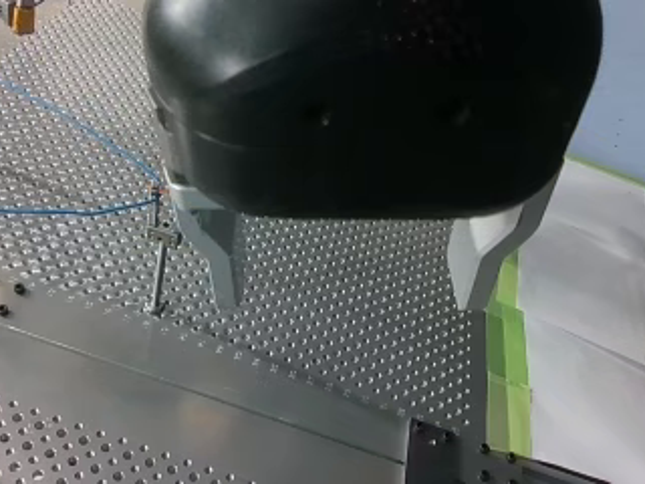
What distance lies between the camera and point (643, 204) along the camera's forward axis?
3.559 feet

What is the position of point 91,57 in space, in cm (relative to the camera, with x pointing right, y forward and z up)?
(-34.8, 92.1, 27.8)

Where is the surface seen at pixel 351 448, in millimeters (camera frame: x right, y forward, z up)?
(28, 591, -200)

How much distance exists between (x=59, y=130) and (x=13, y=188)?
0.12m

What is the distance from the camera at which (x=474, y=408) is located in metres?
0.67

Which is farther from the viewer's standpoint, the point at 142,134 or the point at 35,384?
the point at 142,134

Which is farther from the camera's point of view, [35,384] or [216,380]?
[216,380]

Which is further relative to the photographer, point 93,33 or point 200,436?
point 93,33

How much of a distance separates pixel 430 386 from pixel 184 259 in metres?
0.31

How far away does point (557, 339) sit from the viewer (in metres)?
0.78

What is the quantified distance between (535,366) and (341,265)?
259 millimetres

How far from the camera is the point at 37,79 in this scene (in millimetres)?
847

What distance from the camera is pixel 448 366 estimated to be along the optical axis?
699 millimetres

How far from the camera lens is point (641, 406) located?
74.5 cm

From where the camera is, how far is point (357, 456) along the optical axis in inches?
23.09

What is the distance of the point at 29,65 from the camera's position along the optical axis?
86.3cm

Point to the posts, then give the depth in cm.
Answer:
[162,265], 59.5 cm

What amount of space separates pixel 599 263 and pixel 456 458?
45.8 cm
